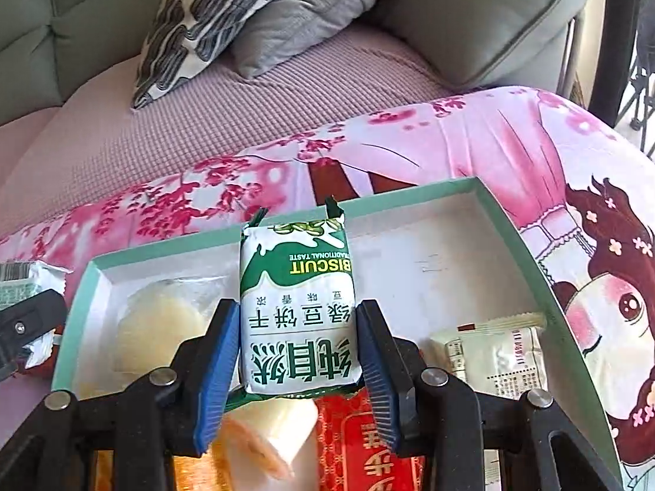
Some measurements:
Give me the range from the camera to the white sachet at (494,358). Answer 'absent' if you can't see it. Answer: approx. 14.7 cm
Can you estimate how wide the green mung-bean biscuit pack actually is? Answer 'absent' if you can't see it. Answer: approx. 3.9 cm
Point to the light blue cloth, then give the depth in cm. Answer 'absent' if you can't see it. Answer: absent
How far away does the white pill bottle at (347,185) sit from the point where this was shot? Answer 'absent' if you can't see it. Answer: absent
